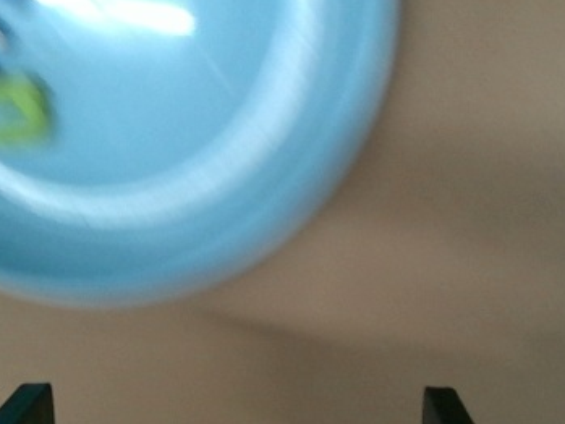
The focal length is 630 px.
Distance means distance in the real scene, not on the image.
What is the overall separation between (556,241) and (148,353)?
15.3 centimetres

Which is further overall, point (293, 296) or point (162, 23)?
point (293, 296)

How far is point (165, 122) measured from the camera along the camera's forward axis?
213 millimetres

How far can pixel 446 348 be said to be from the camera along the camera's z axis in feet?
0.75

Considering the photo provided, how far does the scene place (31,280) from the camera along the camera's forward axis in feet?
0.68

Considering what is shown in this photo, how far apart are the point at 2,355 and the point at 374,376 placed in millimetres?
142

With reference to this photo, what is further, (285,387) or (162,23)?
(285,387)

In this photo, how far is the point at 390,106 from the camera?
0.21m

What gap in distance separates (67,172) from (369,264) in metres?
0.11

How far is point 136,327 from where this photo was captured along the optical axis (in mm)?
236

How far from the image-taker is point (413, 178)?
219 mm

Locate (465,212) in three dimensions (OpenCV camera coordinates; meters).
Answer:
(0.064, 0.000, 0.220)

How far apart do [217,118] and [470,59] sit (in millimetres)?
88

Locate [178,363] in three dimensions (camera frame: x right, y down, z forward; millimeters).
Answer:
(-39, 57, 238)

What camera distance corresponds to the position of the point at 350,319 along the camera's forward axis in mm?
230

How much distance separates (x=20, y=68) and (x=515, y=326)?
0.20 metres

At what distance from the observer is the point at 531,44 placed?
208mm

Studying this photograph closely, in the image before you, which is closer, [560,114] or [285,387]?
[560,114]

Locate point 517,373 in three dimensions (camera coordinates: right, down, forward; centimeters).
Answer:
(8.5, 5.8, 22.9)

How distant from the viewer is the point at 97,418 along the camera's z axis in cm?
24.4
